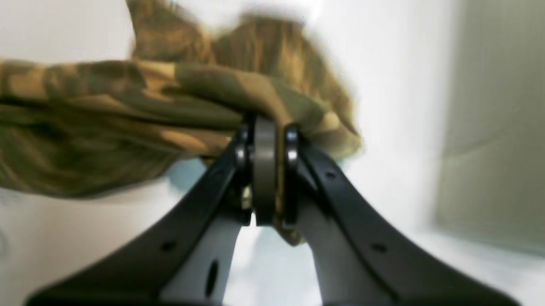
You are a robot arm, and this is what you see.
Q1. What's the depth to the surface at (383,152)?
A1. 34.6 centimeters.

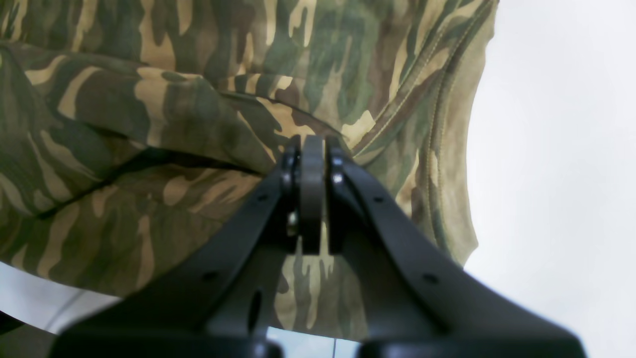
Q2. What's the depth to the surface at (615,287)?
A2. 17.7 centimeters.

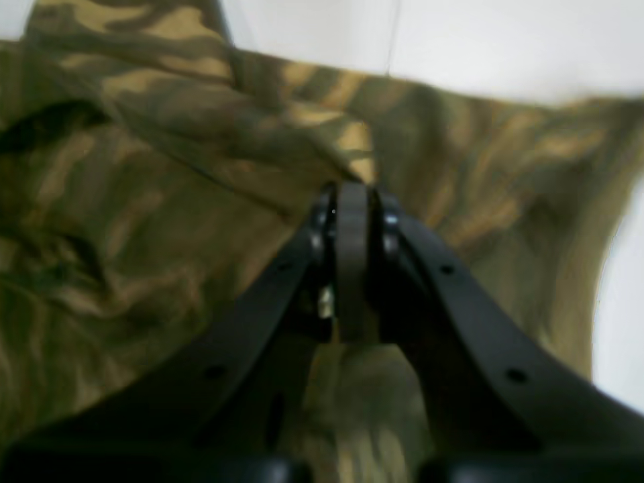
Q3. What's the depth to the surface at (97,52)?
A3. 17.7 centimeters.

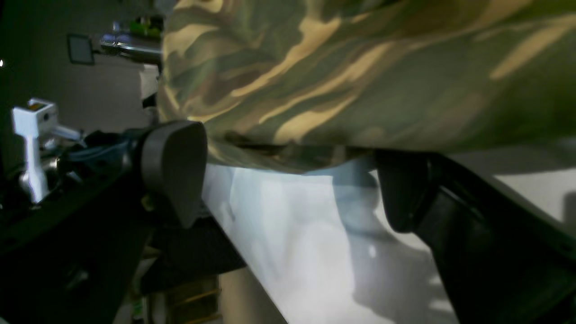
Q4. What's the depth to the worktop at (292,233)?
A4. 22.8 centimeters.

